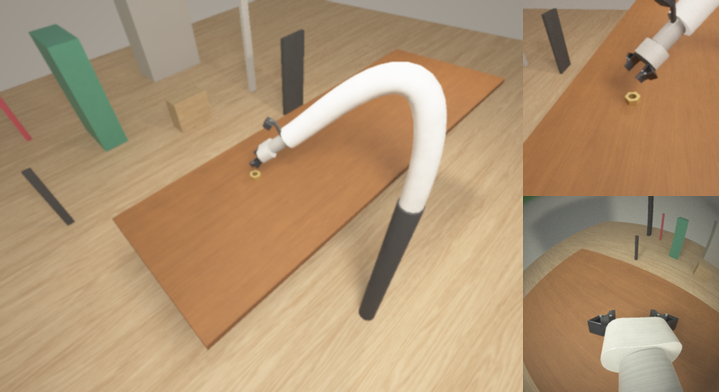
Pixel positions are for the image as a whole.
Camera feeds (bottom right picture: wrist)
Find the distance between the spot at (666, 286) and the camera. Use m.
~0.317 m.
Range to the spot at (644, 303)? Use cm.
~28.3 cm.
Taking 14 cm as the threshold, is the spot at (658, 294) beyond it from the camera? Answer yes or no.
Yes.
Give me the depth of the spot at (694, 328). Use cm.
~22.1 cm.
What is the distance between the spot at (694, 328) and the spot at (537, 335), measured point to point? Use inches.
~20.8 in.
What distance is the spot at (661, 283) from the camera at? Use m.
~0.326 m.
